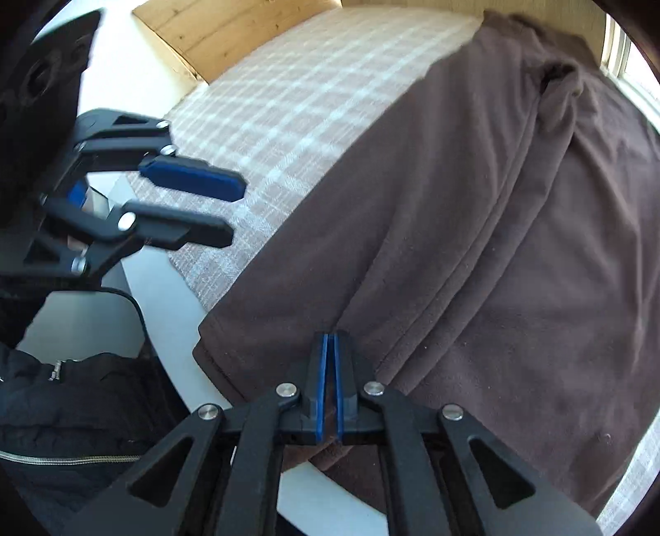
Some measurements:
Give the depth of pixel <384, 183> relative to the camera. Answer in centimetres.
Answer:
Its depth is about 14.3 centimetres.
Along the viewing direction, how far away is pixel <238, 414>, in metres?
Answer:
Maybe 0.065 metres.
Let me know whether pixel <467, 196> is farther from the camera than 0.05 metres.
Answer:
yes
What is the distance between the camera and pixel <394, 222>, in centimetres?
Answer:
That's 13.1 centimetres.
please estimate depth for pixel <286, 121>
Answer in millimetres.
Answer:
Looks like 206 millimetres.
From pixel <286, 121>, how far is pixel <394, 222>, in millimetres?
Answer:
Roughly 159 millimetres.
